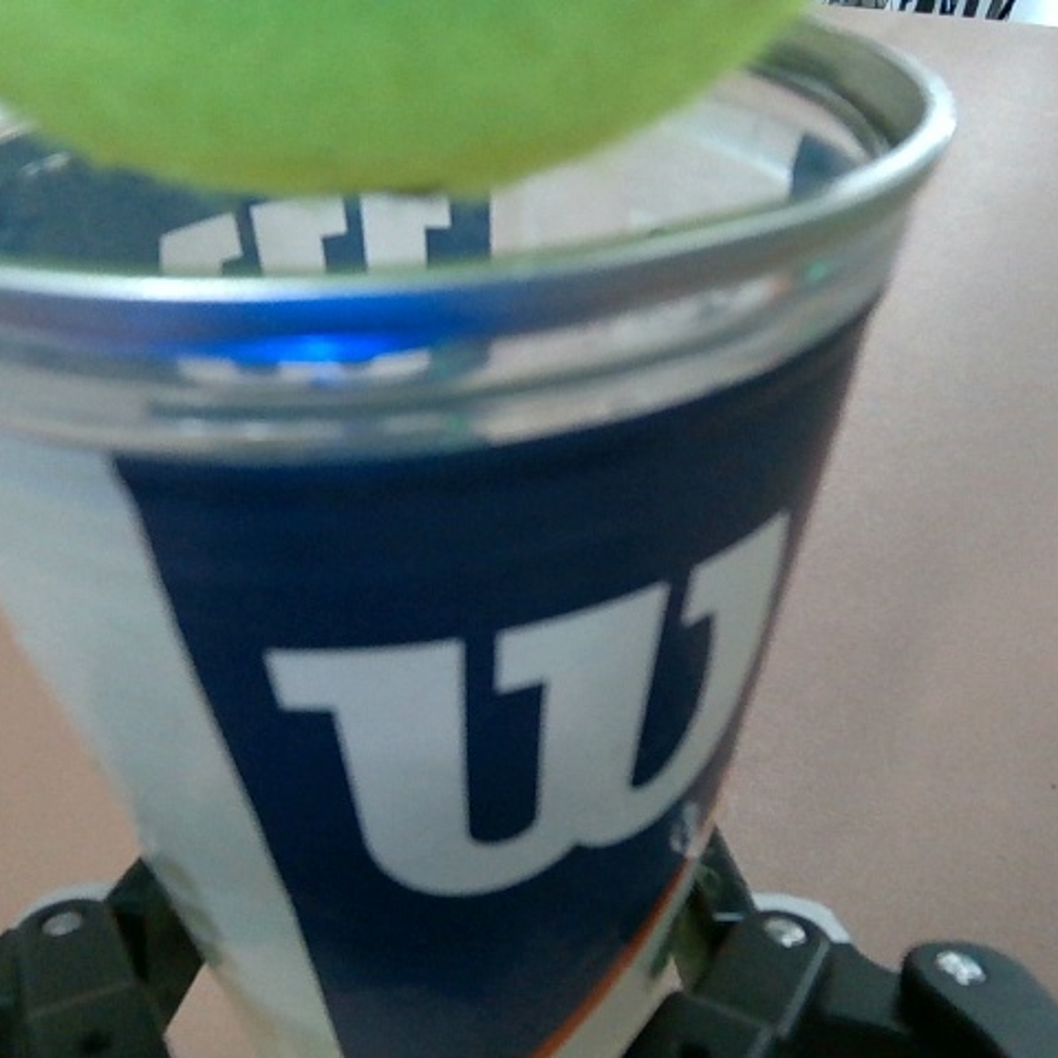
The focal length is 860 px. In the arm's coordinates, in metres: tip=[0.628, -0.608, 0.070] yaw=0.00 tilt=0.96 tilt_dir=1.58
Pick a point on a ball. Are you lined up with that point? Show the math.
Ball: at (283, 98)
Where the gripper would land if lowered straight down: (466, 1002)
Error right in the image ≈ -0.020 m
Error up in the image ≈ 0.058 m
Image right, in the arm's axes = (cos(yaw), sin(yaw)) = (cos(0.00), sin(0.00)) = (1.000, 0.000)
Image up, in the arm's axes = (-sin(yaw), cos(yaw)) = (0.000, 1.000)
Move = error right × image right + error up × image up = -0.020 × (1.000, 0.000) + 0.058 × (0.000, 1.000) = (-0.020, 0.058) m
Goal = tip + move = (0.628, -0.608) + (-0.020, 0.058) = (0.608, -0.550) m
Length of the move = √((-0.020)² + 0.058²) = 0.061 m
Lined up (within 0.02 m)? 0.061 ≥ 0.02, so no
